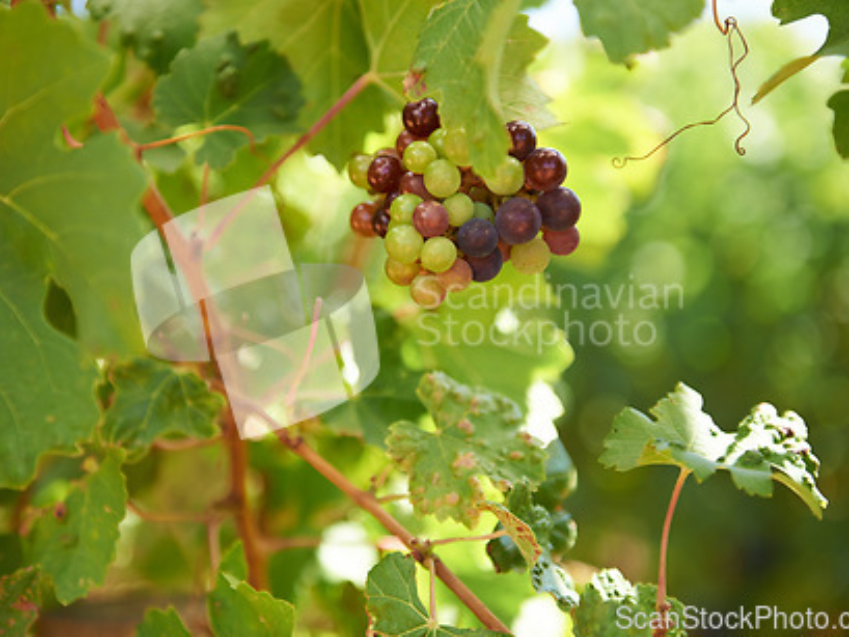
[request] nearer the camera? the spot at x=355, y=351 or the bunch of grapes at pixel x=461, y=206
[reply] the bunch of grapes at pixel x=461, y=206
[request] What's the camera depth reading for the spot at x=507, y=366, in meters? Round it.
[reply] roughly 0.69 m
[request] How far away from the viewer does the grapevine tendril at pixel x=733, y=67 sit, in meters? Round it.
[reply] roughly 0.51 m
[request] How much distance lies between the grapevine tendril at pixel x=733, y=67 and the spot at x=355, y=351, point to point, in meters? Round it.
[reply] roughly 0.25 m
